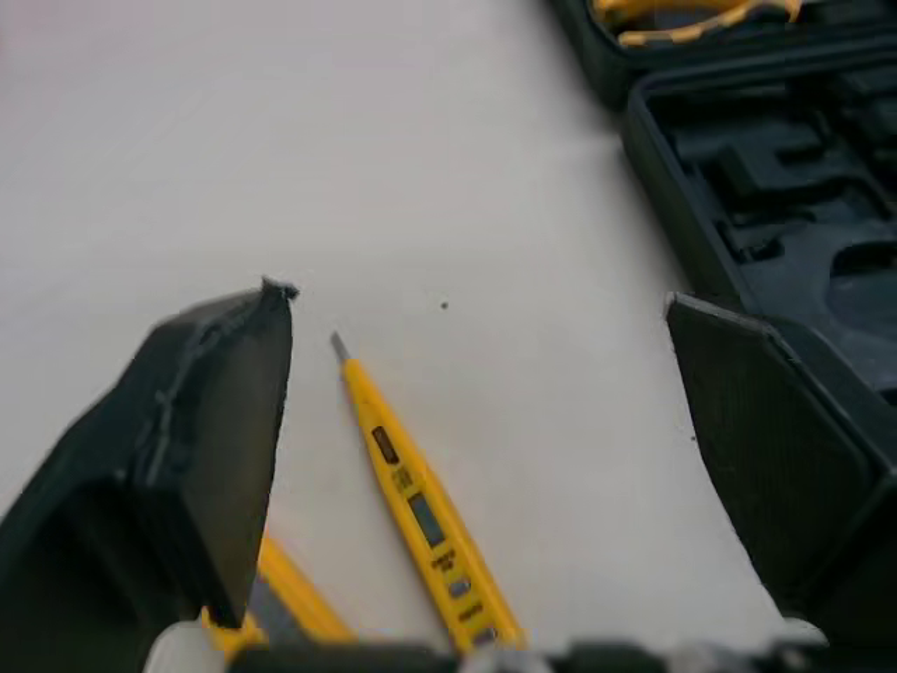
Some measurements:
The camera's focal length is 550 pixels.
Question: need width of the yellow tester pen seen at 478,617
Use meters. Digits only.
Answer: 0.018

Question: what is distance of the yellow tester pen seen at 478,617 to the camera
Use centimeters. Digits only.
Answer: 16.1

